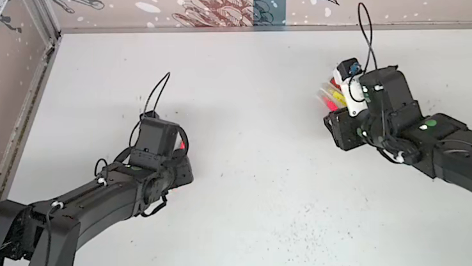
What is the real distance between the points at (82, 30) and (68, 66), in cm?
14.6
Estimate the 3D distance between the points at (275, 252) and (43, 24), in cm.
82.4
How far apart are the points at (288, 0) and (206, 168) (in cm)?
49.0
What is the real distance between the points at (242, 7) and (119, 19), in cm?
33.3
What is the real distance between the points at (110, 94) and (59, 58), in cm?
19.8
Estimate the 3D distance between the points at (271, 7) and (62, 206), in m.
0.829
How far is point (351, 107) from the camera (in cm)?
77.9
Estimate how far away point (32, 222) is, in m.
0.493
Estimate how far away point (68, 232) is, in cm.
46.4
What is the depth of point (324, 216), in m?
0.912
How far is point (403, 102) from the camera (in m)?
0.673
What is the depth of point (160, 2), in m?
1.212
